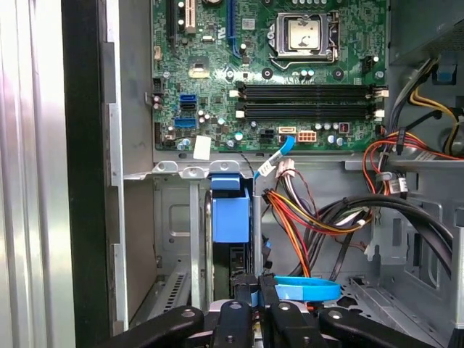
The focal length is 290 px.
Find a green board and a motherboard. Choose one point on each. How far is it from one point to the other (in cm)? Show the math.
Green board: pixel (363, 17), depth: about 30.6 cm
Motherboard: pixel (251, 72), depth: about 30.8 cm
Offset across the image: about 13.4 cm
Depth offset = 30.8 - 30.6 = 0.2 cm
Straight-line distance = sqrt(offset across the image^2 + depth offset^2) = sqrt(13.4^2 + 0.2^2) = 13.4 cm
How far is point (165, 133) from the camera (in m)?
0.310
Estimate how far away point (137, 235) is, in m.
0.260
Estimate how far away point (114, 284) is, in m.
0.161
